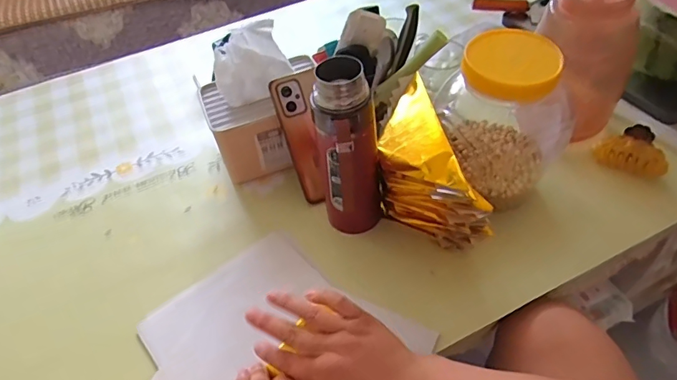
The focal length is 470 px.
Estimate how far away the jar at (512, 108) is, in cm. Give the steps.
Edges: (503, 28), (503, 209)
Physical size ≈ 20.8 cm
Size in the image = 209 - 28 = 181 px
Depth = focal length * physical size / size in the image = 470 * 20.8 / 181 = 54.0 cm
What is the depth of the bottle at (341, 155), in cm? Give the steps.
Edges: (337, 55), (358, 233)
Physical size ≈ 19.9 cm
Size in the image = sqrt((358 - 337)^2 + (233 - 55)^2) = 179 px
Depth = focal length * physical size / size in the image = 470 * 19.9 / 179 = 52.3 cm
